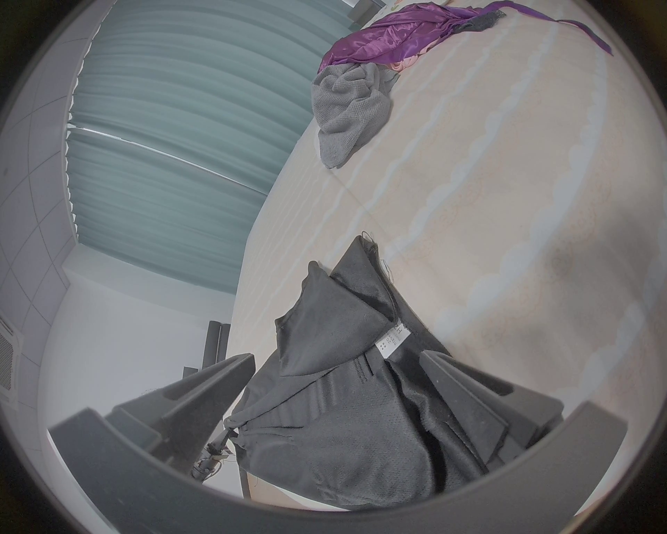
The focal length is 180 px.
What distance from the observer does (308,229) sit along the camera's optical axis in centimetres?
33.4

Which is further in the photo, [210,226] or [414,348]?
[210,226]

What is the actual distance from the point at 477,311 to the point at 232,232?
6.749ft

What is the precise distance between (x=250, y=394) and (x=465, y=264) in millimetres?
478

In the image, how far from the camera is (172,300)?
1824 millimetres

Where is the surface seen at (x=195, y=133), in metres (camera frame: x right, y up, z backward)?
(-1.099, 1.062, -1.007)

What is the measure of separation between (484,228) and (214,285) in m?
2.772

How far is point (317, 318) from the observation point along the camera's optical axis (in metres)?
0.208

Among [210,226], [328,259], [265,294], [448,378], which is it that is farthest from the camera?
[210,226]

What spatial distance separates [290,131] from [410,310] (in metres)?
1.608

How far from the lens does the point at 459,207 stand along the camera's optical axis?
11.3 cm

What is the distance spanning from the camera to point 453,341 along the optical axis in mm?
93

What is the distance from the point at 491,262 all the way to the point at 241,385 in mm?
155

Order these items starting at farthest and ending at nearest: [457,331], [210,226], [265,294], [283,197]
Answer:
[210,226], [283,197], [265,294], [457,331]

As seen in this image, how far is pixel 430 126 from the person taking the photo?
0.151 meters

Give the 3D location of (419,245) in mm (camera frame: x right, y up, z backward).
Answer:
(70, 17, -135)

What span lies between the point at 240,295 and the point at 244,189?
1.103 meters

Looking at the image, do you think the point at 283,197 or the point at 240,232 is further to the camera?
the point at 240,232

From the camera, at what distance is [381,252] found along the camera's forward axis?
6.57 inches

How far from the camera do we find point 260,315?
1.432 feet

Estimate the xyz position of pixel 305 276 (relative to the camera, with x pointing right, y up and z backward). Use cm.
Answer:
(-4.3, -1.5, -28.5)

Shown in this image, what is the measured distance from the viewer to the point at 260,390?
0.305m

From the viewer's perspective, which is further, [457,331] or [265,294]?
[265,294]
